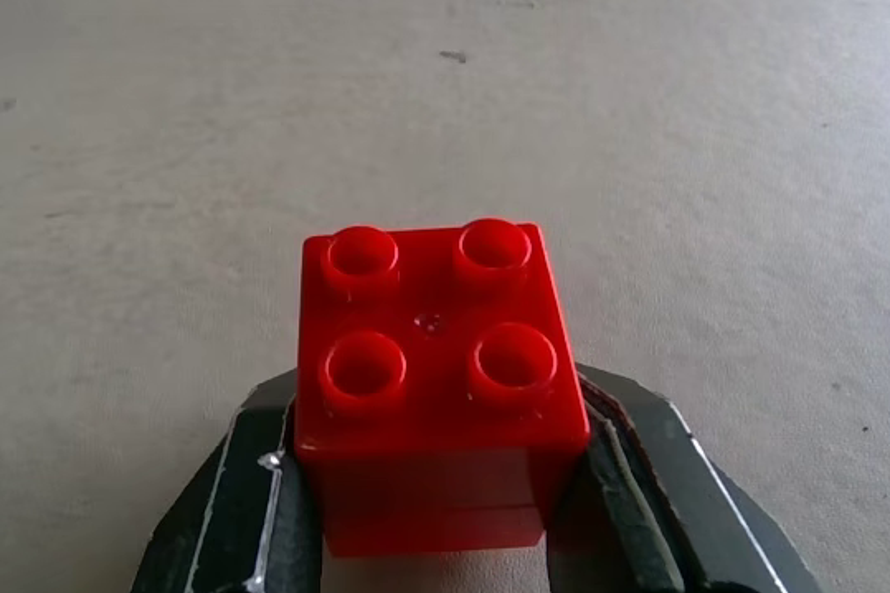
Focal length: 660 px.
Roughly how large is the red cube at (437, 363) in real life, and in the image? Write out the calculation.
Actual size ≈ 4.3 cm
Opposite edges: (429, 228), (449, 550)
Size in pixels = sqrt((449 - 429)^2 + (550 - 228)^2) = 323 px
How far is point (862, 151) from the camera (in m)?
0.150
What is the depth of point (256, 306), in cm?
13.0
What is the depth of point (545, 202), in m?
0.144
